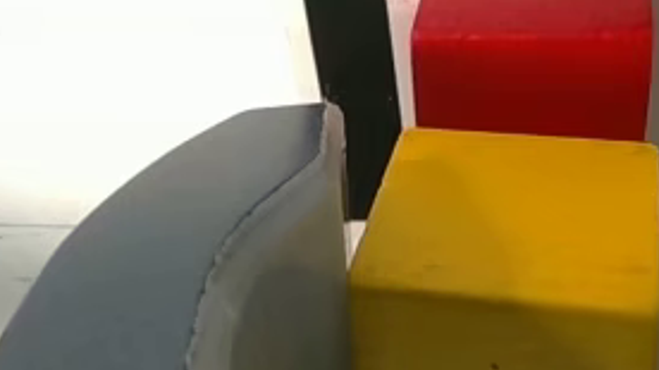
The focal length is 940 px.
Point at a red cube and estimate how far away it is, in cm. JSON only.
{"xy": [536, 37], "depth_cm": 15.5}
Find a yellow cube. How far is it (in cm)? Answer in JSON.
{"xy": [507, 299], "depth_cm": 11.1}
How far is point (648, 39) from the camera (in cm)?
15.1
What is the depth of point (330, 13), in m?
0.203
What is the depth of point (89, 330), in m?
0.084
